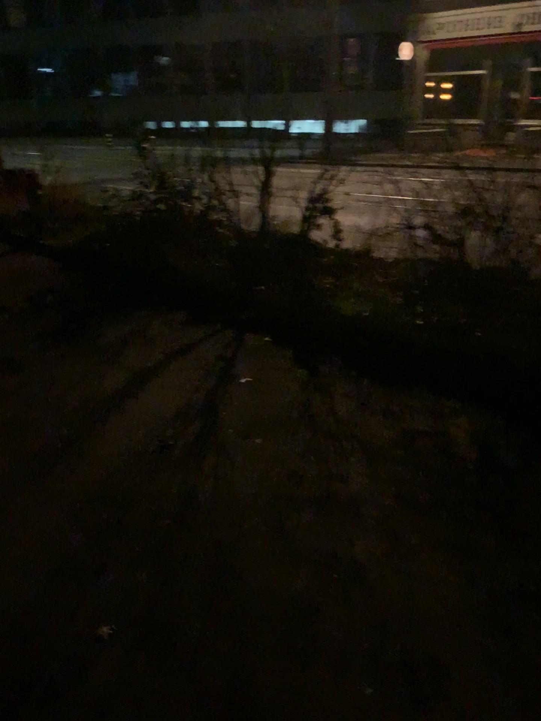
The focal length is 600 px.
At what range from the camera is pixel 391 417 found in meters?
3.02

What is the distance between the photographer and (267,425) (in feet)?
9.77

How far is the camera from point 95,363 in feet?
12.6

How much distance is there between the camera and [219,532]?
220 cm

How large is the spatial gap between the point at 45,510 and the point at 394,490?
1402 mm

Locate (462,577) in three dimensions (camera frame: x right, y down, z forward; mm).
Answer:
(632, 737, 1954)

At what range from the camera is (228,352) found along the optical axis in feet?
13.0

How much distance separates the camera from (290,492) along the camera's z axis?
2.43 meters

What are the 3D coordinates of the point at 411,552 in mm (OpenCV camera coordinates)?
(494, 693, 2072)

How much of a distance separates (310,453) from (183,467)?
0.57 m

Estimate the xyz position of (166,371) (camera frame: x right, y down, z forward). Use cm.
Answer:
(-63, 12, 367)

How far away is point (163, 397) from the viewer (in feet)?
10.9

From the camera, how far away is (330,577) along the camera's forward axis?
6.45 ft

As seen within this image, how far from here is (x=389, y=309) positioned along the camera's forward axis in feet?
12.6
